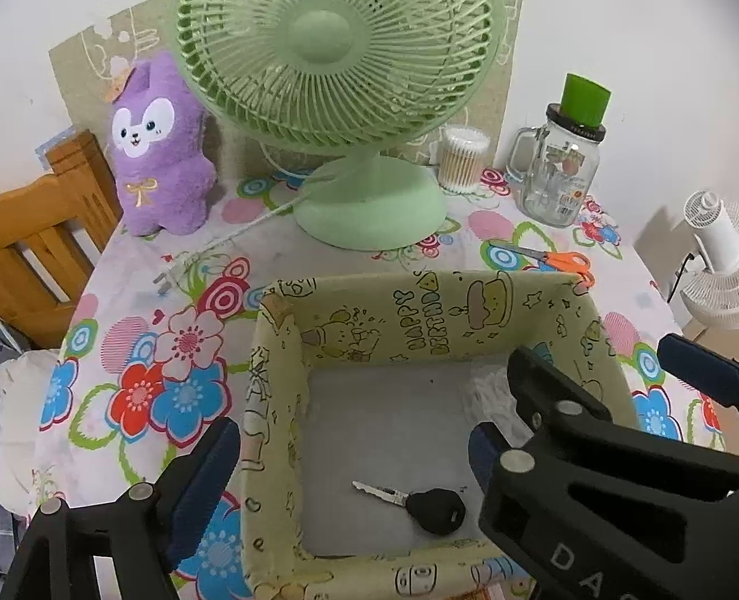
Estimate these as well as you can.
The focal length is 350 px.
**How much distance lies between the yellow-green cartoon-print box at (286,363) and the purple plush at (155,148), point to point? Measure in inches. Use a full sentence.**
The purple plush at (155,148) lies at a distance from the yellow-green cartoon-print box at (286,363) of about 11.4in.

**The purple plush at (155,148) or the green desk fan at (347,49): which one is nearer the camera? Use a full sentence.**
In this photo, of the purple plush at (155,148) and the green desk fan at (347,49), the one closer to the camera is the green desk fan.

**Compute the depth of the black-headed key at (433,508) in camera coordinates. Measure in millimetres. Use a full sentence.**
In camera coordinates, the black-headed key at (433,508) has a depth of 186mm.

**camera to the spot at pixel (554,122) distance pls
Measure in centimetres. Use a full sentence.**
Relative to the camera, the spot at pixel (554,122) sits at a depth of 29.8cm.

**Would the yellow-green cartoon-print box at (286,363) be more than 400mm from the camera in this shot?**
No

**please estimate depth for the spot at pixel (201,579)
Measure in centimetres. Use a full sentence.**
The spot at pixel (201,579) appears at a camera distance of 15.3cm.

